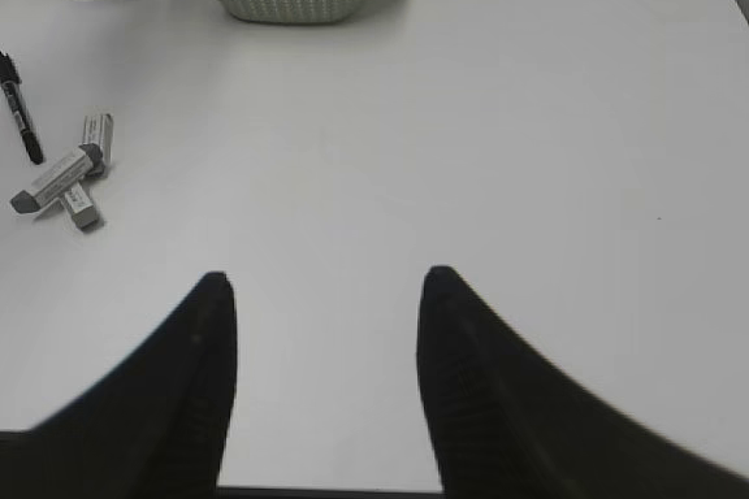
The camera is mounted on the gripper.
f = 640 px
If I widen the canvas only on the side opposite where the eraser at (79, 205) lies relative to the gripper, do I extend the right or left edge?
A) left B) right
B
With the camera's rightward direction counted as positive, is the sideways correction the gripper needs to line up with the eraser negative or positive?
A) positive B) negative
B
